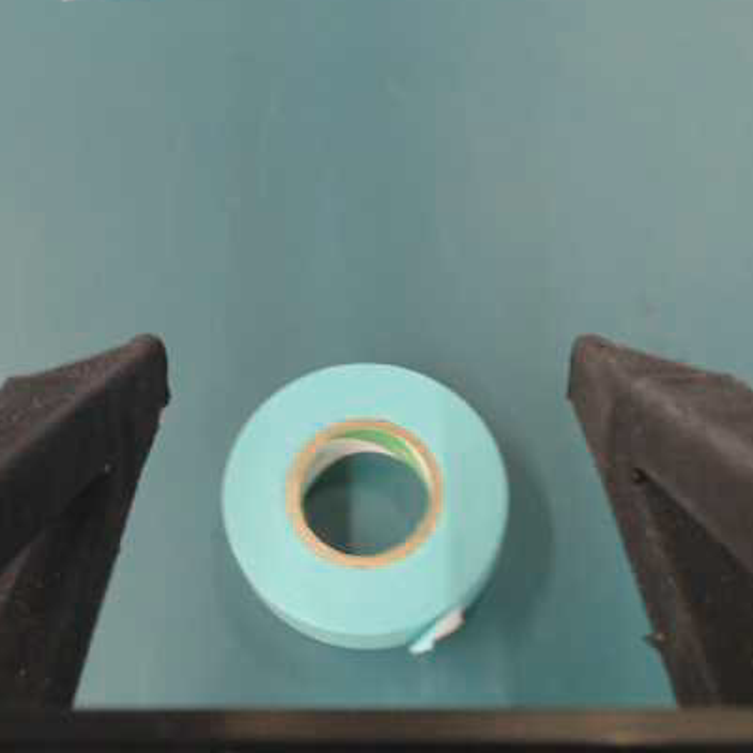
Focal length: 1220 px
How far into the scene is the tape @ (406, 594), counting from the camera?
Answer: Looks like 21.8 centimeters.
Is the width of the tape @ (406, 594) above 3.5 centimeters? Answer yes or no.
Answer: yes
